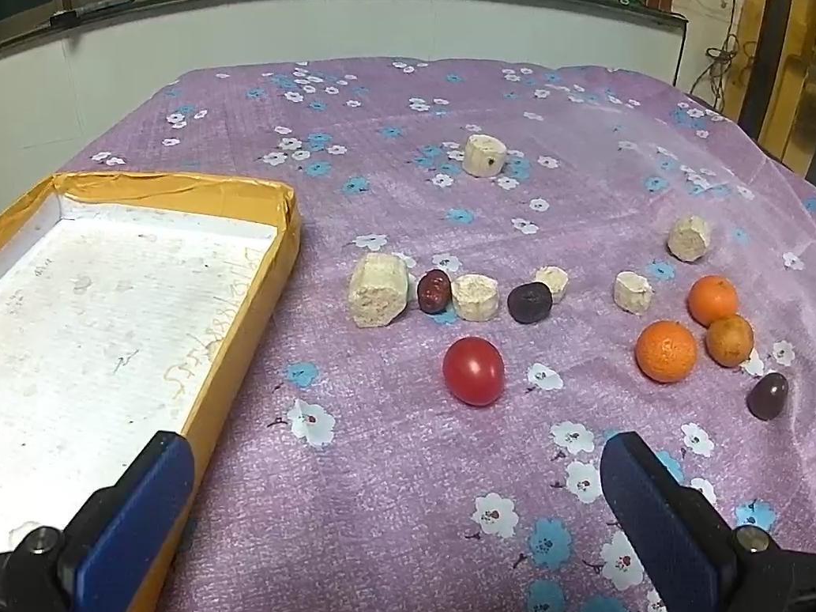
Input: A lid slides in horizontally and hides the small red tomato at (472, 370) only after hiding the white liner. From which side of the image does it enter: right or left?
Output: Left.
Input: Does moving the white liner rightward, as the camera sees it, eat into the gap between it and the small red tomato at (472, 370)?
Output: Yes.
